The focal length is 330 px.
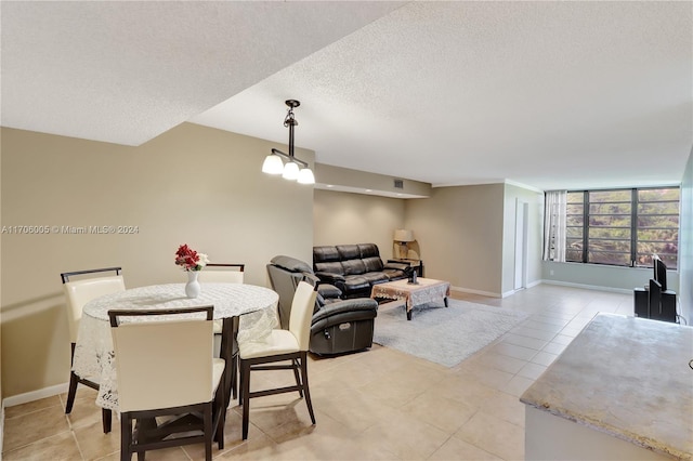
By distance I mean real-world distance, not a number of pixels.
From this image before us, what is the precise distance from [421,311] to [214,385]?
13.5ft

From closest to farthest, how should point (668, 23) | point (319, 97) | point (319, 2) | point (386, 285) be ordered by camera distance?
1. point (319, 2)
2. point (668, 23)
3. point (319, 97)
4. point (386, 285)

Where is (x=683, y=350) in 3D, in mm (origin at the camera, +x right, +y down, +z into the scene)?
(1417, 503, 1381)

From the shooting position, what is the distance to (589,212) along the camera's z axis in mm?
7984

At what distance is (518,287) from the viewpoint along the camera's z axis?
24.6ft

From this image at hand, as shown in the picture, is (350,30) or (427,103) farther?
(427,103)

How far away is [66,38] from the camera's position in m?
1.31

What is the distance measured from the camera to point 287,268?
3594mm

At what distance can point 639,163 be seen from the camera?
4848 mm

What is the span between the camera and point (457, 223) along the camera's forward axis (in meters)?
7.44

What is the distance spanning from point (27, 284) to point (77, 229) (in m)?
0.52

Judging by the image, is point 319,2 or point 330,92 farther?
point 330,92

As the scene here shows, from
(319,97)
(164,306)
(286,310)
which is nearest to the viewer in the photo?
(164,306)

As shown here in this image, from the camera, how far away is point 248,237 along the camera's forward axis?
3.78 meters

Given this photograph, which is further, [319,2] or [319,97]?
[319,97]

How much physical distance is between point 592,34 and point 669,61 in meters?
0.69

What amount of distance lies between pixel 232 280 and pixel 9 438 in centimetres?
172

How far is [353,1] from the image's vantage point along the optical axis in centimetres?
106

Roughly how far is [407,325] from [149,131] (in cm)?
386

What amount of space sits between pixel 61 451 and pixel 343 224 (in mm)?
5396

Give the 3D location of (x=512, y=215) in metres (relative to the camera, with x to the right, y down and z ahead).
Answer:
(3.60, -0.32, 7.11)

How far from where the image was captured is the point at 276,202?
4.04 metres

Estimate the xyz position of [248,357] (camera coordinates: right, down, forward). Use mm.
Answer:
(-661, 858, 2217)
